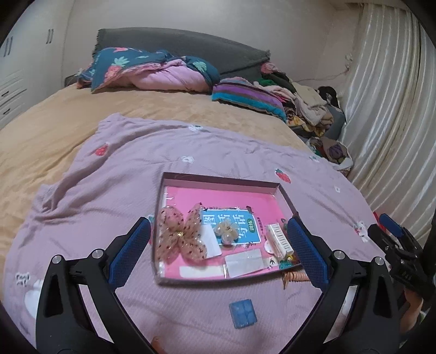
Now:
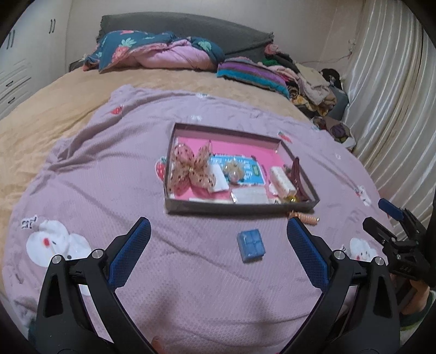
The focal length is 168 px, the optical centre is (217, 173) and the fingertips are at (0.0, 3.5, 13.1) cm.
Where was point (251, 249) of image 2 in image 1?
[243, 319]
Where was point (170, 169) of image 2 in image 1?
[158, 234]
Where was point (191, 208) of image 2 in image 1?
[182, 282]
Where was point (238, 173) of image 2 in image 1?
[232, 236]
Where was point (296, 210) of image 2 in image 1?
[291, 270]
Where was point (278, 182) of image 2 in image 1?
[274, 242]
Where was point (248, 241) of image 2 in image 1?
[239, 313]
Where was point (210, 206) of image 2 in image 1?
[201, 281]
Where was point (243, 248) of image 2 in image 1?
[235, 319]
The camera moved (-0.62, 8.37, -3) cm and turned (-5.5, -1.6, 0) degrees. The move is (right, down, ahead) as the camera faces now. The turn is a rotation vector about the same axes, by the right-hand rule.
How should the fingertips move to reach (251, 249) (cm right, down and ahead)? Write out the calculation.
Same point in image 1: (243, 319)
Lens distortion: too large to triangulate
Estimated depth ≈ 21.7 cm
Right of the camera ≈ 4.8 cm
Down from the camera ≈ 10.7 cm
Offset = (right, down, depth) - fingertips = (4.8, 10.7, 21.7) - (0.0, 3.5, 13.1) = (4.8, 7.2, 8.6) cm
Would closing now pinch that exact spot? no
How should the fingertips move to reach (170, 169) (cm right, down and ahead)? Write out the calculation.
Same point in image 1: (158, 234)
Lens distortion: too large to triangulate
Estimated depth ≈ 28.8 cm
Right of the camera ≈ -8.3 cm
Down from the camera ≈ -0.7 cm
Offset = (right, down, depth) - fingertips = (-8.3, -0.7, 28.8) - (0.0, 3.5, 13.1) = (-8.3, -4.2, 15.7) cm
Would closing now pinch that exact spot? no
